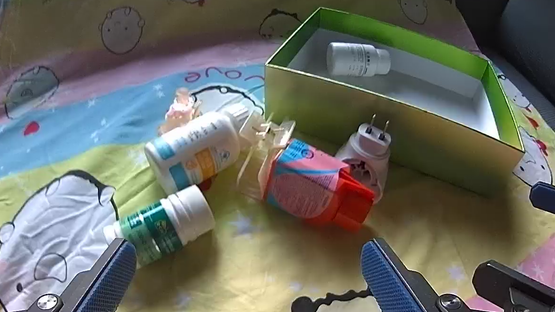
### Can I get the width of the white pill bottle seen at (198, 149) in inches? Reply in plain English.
Close to 1.9 in.

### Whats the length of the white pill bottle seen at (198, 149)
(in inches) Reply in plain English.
Roughly 3.1 in.

